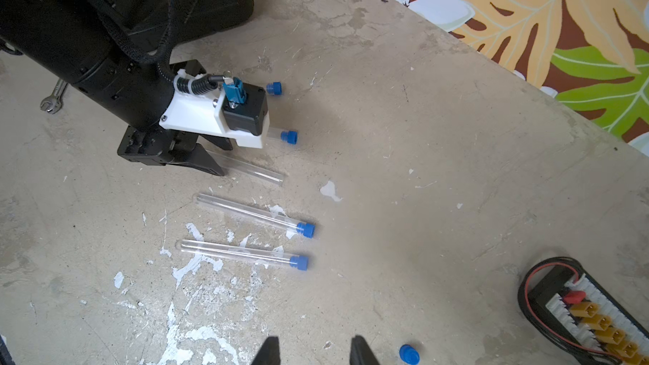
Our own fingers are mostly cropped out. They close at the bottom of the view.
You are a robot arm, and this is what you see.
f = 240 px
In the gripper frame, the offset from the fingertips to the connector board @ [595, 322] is 0.283 m right, 0.112 m down and 0.110 m forward.
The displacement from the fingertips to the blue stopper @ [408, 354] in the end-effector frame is 0.096 m right, 0.139 m down and 0.097 m forward.
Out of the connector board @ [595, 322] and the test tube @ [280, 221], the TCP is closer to the test tube.
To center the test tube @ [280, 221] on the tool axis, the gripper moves 0.044 m left and 0.056 m down.
